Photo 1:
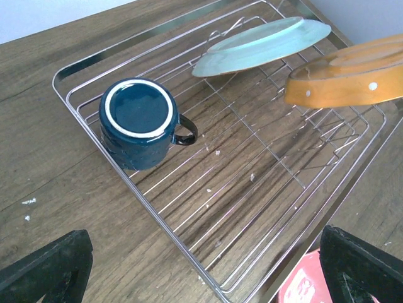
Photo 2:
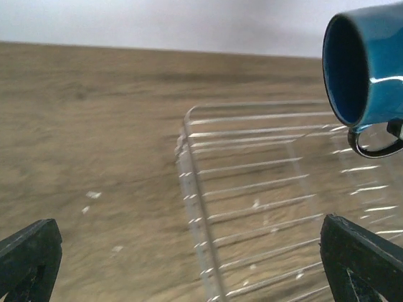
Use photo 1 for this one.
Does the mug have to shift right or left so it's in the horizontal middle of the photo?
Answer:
Right
